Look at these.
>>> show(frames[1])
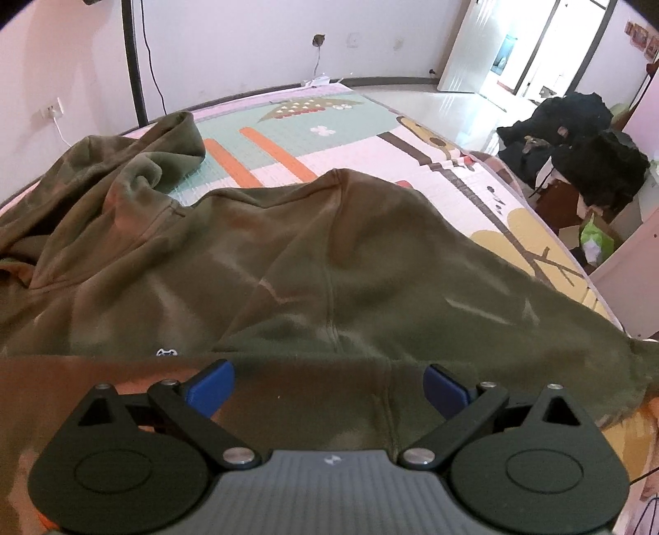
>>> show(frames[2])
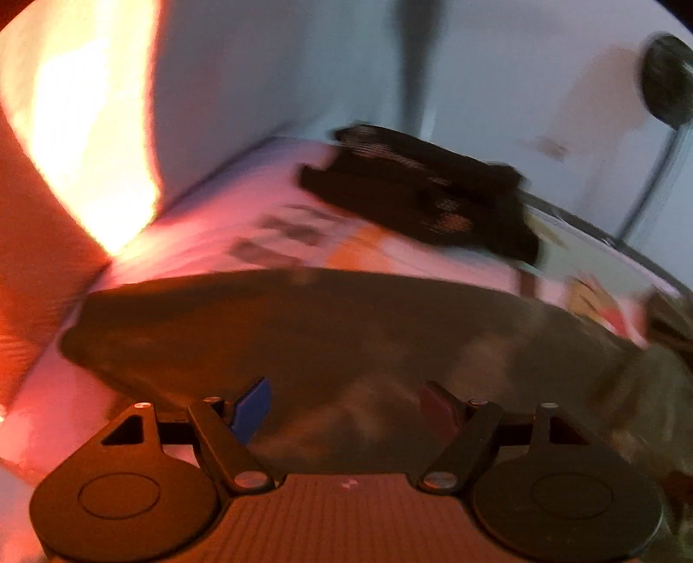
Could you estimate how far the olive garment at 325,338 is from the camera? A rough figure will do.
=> ~10 inches
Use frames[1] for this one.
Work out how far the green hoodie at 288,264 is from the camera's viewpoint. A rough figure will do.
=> ~8 inches
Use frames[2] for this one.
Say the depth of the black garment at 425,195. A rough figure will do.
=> ~13 inches
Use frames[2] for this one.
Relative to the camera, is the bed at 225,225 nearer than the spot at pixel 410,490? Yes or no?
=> no
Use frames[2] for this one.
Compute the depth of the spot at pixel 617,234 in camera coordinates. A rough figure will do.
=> ~42 inches
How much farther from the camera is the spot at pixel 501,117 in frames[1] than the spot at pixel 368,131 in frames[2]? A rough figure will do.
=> 68 inches
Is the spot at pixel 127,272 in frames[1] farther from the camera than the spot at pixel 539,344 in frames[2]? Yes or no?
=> no
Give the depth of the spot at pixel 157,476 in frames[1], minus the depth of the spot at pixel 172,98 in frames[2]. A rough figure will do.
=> -9 inches
